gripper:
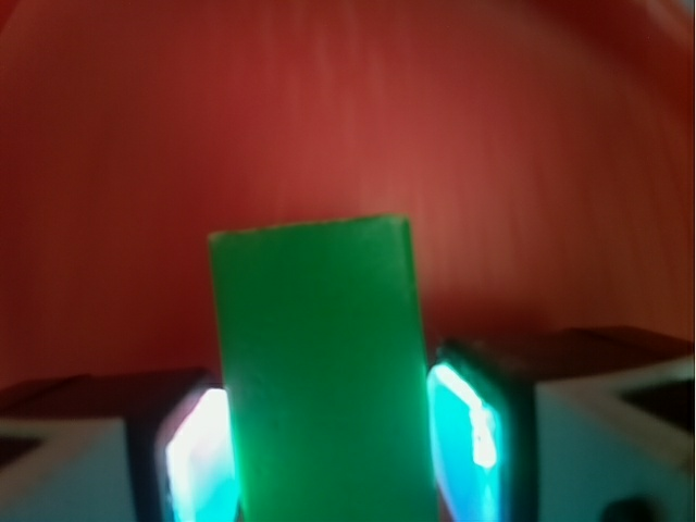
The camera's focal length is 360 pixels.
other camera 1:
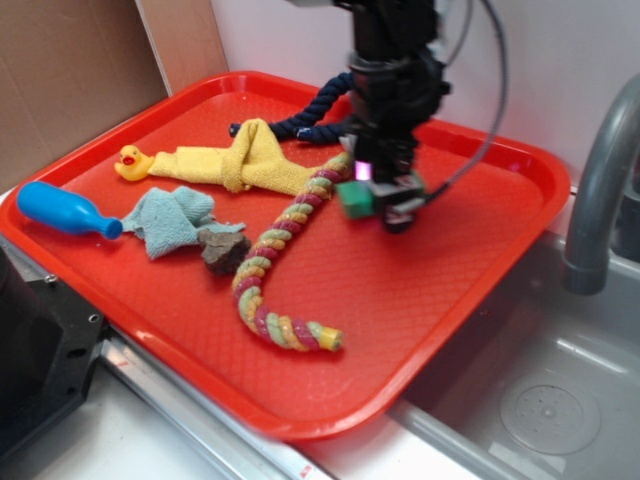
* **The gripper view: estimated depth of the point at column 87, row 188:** 95mm
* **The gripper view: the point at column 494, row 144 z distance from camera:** 94mm
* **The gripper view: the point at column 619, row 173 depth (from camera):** 93mm
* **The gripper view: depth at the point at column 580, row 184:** 94mm
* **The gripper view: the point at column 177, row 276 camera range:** 95mm
